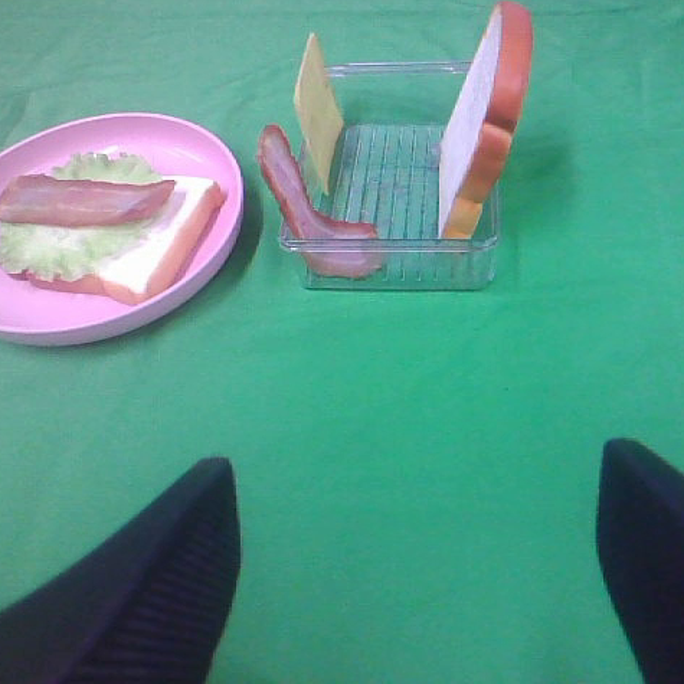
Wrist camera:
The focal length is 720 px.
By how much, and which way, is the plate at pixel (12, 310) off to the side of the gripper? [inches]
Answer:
left 9.7 inches
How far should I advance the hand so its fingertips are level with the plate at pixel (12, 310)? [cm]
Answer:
roughly 34.2 centimeters
